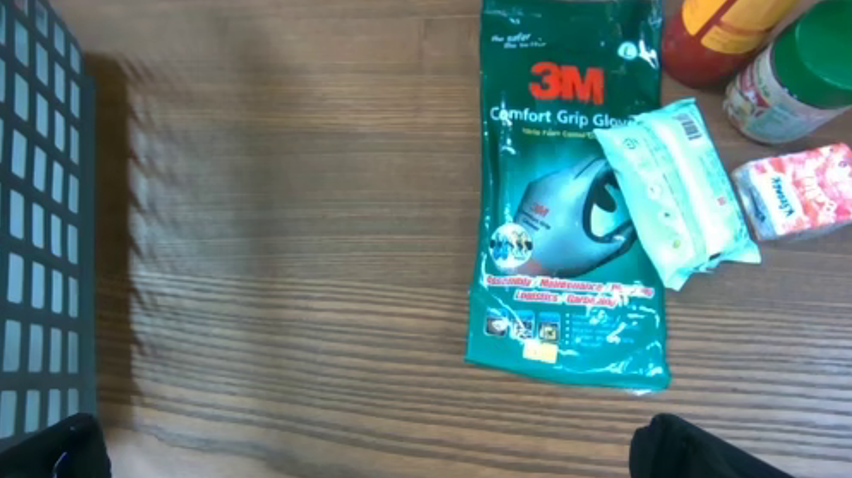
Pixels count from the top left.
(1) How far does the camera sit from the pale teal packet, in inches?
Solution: 15 inches.
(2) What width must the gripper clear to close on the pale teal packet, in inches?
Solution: 3 inches.
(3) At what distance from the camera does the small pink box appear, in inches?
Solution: 15 inches.
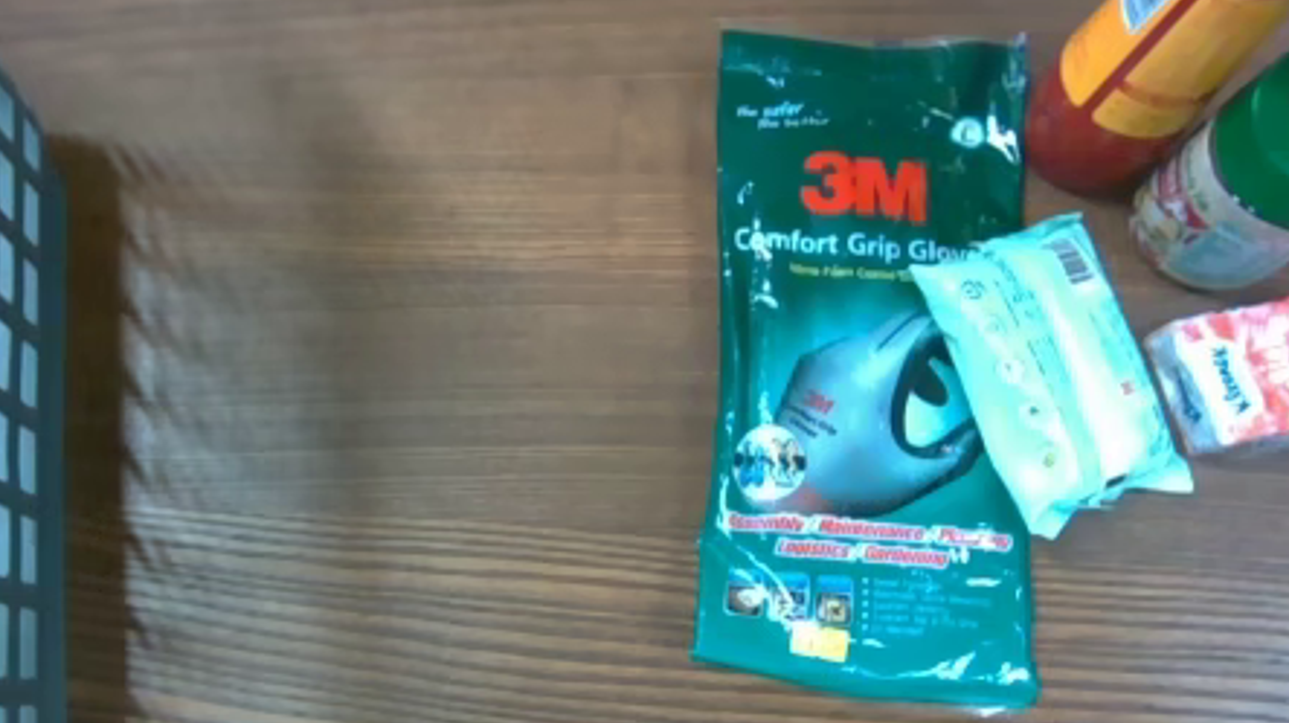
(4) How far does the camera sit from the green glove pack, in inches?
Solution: 16 inches.
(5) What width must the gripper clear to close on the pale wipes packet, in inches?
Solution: 3 inches.
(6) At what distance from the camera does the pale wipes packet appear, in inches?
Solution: 15 inches.
